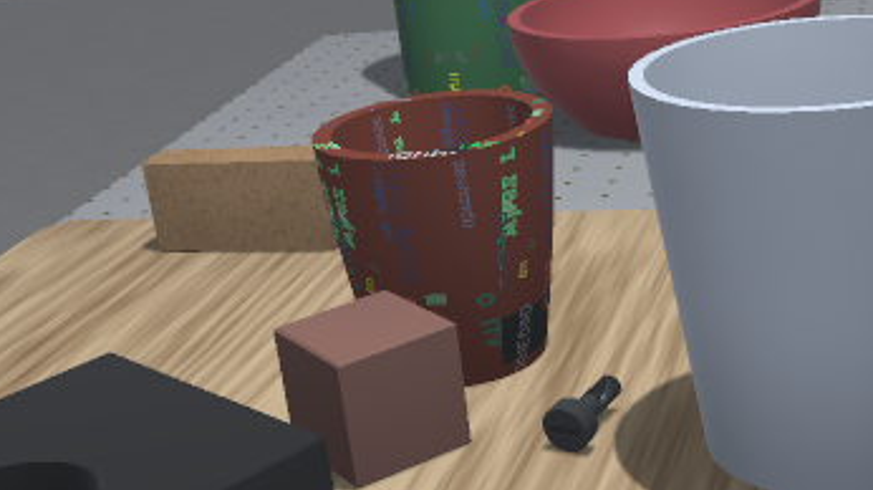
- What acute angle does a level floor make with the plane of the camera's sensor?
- Approx. 71°
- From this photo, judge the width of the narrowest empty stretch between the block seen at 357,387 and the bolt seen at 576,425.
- Approx. 18 mm
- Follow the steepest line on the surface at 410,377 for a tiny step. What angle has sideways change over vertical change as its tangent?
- Approx. 0°
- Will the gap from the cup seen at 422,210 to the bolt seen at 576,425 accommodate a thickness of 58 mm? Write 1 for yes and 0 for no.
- 0
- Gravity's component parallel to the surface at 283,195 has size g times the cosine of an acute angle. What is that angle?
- Approx. 0°
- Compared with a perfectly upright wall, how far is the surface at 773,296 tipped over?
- Approx. 8°
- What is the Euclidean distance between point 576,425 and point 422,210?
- Approx. 62 mm
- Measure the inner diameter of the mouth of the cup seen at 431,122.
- Approx. 50 mm
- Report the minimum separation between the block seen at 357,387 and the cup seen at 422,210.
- Approx. 5 mm
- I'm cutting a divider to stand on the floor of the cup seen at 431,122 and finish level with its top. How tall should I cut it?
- Approx. 57 mm
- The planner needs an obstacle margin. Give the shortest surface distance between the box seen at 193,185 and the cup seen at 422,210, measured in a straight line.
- Approx. 71 mm
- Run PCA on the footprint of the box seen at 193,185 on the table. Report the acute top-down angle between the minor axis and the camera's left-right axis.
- Approx. 69°
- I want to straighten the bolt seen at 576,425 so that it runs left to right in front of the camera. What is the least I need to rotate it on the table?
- Approx. 58°
